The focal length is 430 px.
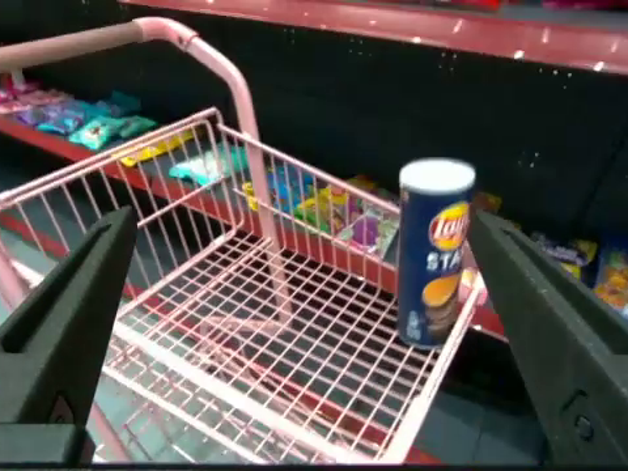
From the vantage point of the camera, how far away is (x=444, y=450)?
92.0 centimetres

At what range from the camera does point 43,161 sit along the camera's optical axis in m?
1.878

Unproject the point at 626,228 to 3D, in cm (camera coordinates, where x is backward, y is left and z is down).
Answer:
(-83.9, -58.3, -1.3)

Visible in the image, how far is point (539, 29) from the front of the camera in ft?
1.606

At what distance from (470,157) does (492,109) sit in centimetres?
10.2

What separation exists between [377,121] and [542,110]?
313mm

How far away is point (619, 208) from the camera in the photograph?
828mm

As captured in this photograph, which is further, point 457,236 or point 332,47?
point 332,47

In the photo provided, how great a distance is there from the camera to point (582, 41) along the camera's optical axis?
476 mm

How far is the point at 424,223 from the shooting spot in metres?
0.421

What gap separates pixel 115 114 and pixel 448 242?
112.6 cm

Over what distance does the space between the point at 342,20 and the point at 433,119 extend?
1.225 ft

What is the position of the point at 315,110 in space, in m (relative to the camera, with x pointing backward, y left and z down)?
(-1.010, -0.004, -0.298)

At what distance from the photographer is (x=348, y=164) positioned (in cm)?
104.1

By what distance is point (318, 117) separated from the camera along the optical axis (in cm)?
101.7

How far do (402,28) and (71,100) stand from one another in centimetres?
117.7

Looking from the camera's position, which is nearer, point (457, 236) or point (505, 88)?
point (457, 236)

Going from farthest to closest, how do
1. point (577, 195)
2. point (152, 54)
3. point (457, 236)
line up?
1. point (152, 54)
2. point (577, 195)
3. point (457, 236)

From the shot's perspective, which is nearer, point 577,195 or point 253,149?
point 253,149

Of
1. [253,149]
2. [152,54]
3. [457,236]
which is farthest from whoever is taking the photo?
[152,54]

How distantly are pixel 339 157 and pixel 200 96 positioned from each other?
17.25 inches

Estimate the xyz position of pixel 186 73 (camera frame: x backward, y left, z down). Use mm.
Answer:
(-1137, 352, -447)

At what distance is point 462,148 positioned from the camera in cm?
90.0
